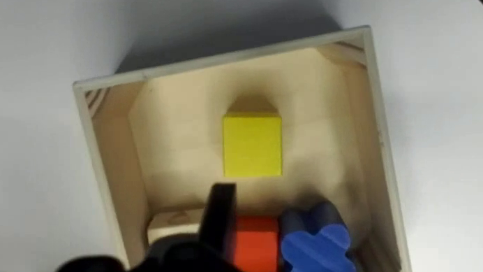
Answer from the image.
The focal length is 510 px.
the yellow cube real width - 30 mm
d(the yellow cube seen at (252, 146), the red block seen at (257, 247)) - 53 mm
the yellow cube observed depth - 259 mm
